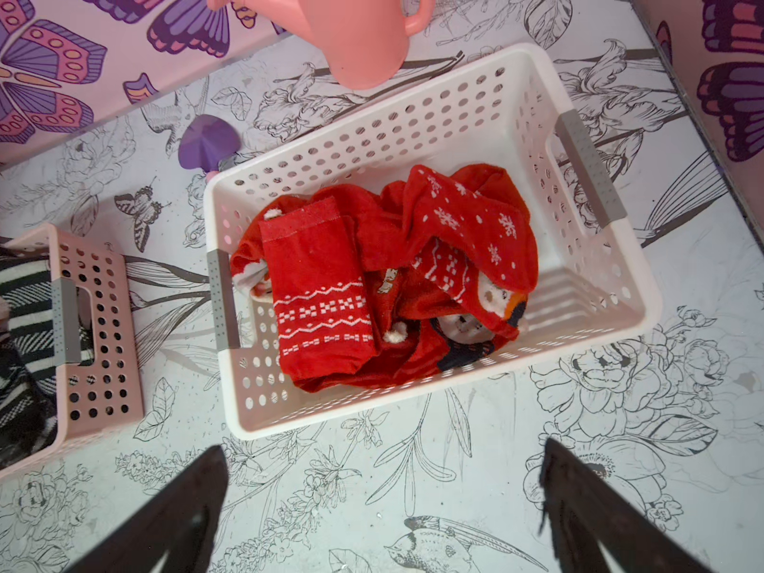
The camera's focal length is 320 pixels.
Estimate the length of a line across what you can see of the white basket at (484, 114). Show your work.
Physical size ≈ 29.8 cm
Edge pixels: (212, 297), (609, 180)
Apparent size = √((609 - 212)² + (297 - 180)²) = 414 px
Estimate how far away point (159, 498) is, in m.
0.07
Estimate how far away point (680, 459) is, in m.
0.24
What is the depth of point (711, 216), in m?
0.26
